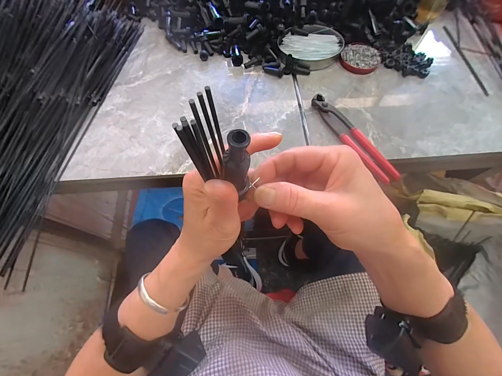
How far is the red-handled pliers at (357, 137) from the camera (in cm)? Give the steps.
Opposite edges: (313, 96), (394, 180)
Physical span across the view ≈ 20.4 cm
Span in pixels = √((394 - 313)² + (180 - 96)²) = 117 px
Focal length ≈ 240 px
Distance = focal length · physical span / span in pixels = 240 · 20.4 / 117 = 41.8 cm
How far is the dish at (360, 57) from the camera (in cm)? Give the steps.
Opposite edges: (339, 59), (380, 59)
Physical span across the view ≈ 8.8 cm
Span in pixels = 380 - 339 = 41 px
Distance = focal length · physical span / span in pixels = 240 · 8.8 / 41 = 51.5 cm
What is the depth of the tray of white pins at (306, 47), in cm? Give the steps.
Opposite edges: (277, 45), (344, 45)
Physical span across the view ≈ 14.0 cm
Span in pixels = 344 - 277 = 67 px
Distance = focal length · physical span / span in pixels = 240 · 14.0 / 67 = 50.1 cm
